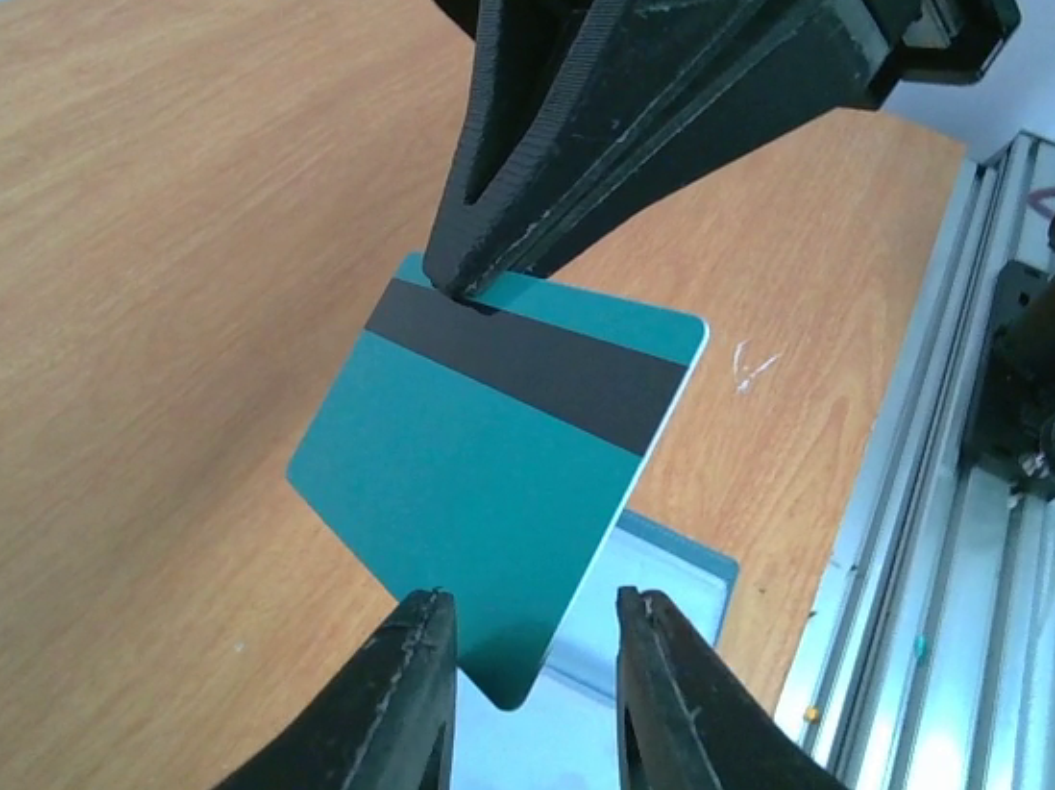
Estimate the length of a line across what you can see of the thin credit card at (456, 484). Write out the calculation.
Actual size ≈ 5.4 cm
Endpoints: (399, 597), (558, 285)
Apparent size = sqrt((558 - 399)^2 + (597 - 285)^2) = 350 px
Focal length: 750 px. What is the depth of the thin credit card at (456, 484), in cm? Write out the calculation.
Depth = focal length * actual size / apparent size = 750 * 5.4 / 350 = 11.6 cm
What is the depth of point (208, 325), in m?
0.40
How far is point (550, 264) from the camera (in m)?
0.13
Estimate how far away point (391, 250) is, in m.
0.46
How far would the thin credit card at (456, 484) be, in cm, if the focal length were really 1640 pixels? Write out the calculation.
Depth = focal length * actual size / apparent size = 1640 * 5.4 / 350 = 25.3 cm
